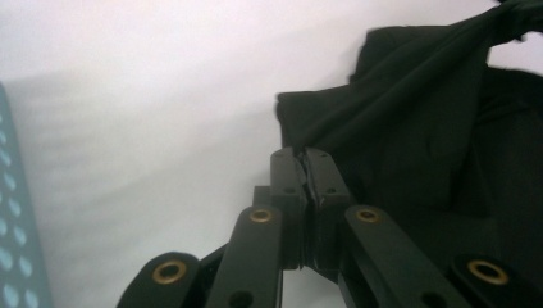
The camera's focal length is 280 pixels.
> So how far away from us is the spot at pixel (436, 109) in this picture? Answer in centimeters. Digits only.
22.3
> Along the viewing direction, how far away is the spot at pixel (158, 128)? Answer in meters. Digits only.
0.196
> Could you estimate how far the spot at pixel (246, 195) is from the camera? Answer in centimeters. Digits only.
18.6
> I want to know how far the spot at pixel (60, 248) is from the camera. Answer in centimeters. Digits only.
14.7
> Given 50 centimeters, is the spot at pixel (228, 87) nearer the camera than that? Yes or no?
Yes
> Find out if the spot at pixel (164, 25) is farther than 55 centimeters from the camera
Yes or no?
No
